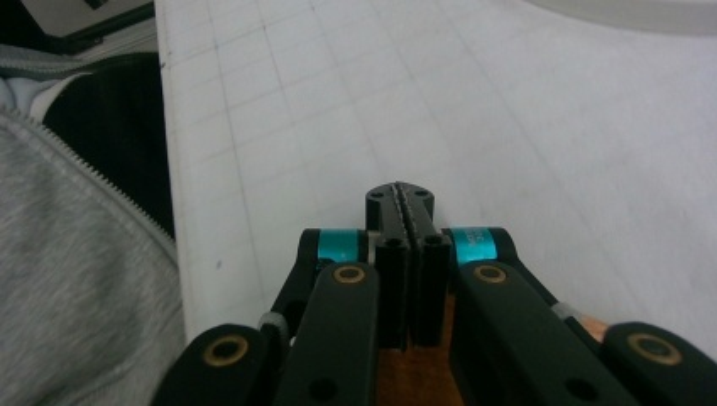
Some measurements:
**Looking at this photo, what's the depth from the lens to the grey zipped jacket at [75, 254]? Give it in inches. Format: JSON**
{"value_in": 7}

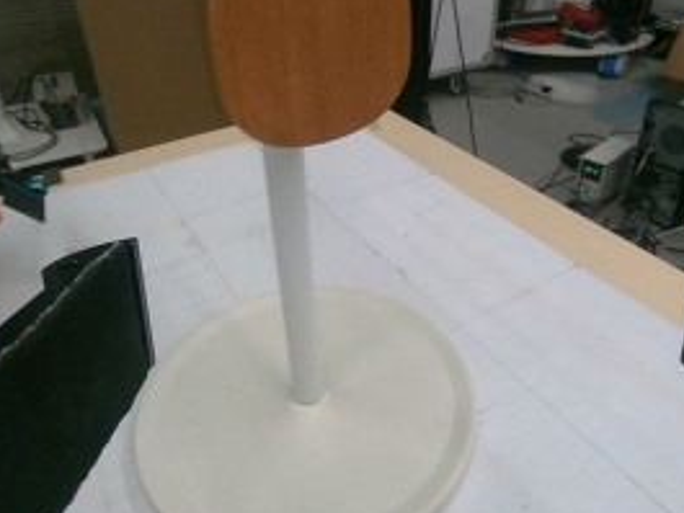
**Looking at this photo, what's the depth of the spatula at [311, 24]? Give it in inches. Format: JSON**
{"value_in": 7}

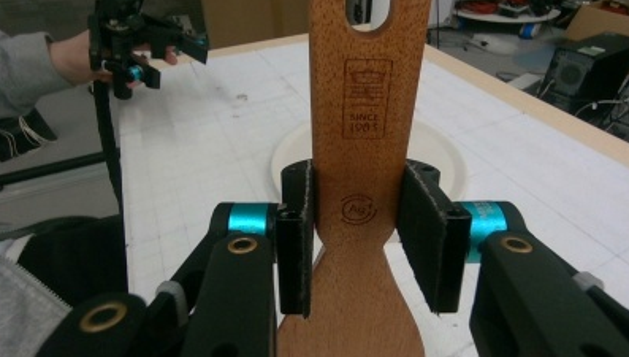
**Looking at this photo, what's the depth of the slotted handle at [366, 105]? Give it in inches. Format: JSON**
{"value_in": 3}

